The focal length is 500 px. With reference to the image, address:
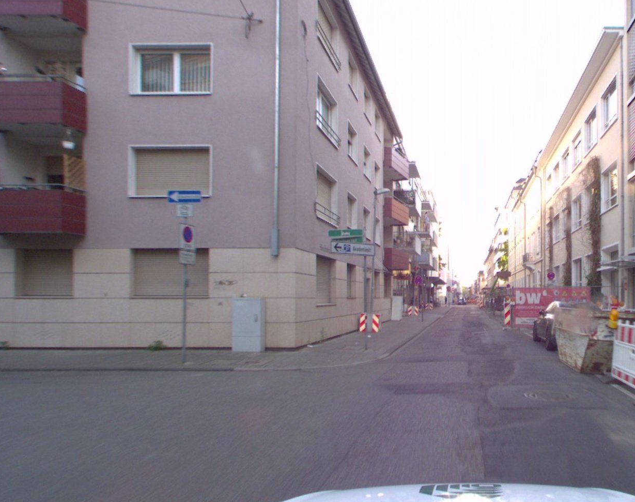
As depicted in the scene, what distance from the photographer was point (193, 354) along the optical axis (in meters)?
14.2

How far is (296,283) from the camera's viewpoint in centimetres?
1425

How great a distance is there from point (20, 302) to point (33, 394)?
7.70m

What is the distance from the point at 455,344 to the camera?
50.6 ft

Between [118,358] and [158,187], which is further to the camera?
[158,187]

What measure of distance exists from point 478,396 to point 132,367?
8.51 m

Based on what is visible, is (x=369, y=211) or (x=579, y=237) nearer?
(x=369, y=211)

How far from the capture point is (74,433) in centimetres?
659

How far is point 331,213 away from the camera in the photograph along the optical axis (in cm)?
1850

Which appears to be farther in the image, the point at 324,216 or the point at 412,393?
the point at 324,216

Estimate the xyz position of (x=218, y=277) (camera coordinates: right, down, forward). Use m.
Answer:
(-2.40, 0.73, 14.51)

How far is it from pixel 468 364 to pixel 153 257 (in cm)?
944

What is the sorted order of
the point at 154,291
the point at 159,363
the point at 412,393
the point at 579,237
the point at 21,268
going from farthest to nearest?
1. the point at 579,237
2. the point at 21,268
3. the point at 154,291
4. the point at 159,363
5. the point at 412,393

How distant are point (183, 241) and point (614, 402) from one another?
9.92m

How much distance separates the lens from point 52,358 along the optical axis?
14.7m

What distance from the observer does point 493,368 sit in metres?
9.50

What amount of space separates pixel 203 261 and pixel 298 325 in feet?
10.4

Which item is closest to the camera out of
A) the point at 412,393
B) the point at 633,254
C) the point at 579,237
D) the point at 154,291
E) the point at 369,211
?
the point at 412,393

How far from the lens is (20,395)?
30.6 feet

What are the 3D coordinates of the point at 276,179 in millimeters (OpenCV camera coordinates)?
(-914, -1894, 14599)

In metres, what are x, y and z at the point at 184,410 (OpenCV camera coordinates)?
(-1.67, 2.13, 7.30)

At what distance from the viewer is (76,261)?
16.0 metres

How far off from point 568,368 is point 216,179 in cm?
1022
